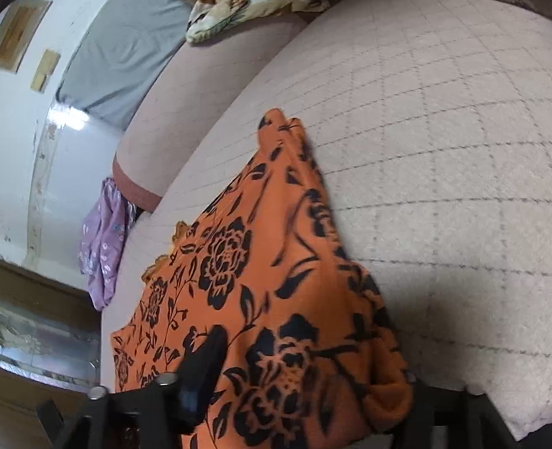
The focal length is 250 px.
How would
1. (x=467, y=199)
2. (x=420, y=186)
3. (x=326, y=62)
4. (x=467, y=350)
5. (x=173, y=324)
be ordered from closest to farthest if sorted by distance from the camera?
(x=467, y=350)
(x=467, y=199)
(x=420, y=186)
(x=173, y=324)
(x=326, y=62)

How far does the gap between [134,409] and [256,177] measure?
0.19 meters

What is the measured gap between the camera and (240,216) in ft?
0.69

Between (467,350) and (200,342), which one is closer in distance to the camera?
(467,350)

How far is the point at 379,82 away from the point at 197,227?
0.24 metres

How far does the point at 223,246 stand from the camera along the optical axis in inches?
8.27

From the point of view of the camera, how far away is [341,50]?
0.879 feet

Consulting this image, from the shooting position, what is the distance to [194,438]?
0.12 m

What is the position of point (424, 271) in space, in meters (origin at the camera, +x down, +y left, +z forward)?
(0.021, -0.071, 0.103)

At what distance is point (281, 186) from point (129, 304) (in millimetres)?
501

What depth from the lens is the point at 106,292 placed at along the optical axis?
0.69m

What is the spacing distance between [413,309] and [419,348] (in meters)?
0.02

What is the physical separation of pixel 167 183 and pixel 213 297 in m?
0.55

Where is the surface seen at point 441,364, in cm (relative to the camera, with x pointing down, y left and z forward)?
(5.7, -7.2, 7.8)

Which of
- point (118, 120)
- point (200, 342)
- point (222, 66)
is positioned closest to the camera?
point (200, 342)

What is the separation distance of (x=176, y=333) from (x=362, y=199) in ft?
0.66

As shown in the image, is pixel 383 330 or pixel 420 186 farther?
pixel 420 186

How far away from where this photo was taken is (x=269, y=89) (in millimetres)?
382

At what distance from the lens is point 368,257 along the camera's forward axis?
13.0 cm

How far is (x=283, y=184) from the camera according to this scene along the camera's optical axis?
169 mm

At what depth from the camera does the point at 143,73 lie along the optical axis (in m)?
0.57

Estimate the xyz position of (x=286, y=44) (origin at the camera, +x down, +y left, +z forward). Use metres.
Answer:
(-0.427, -0.020, 0.480)

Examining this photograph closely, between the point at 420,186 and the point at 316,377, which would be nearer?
the point at 316,377
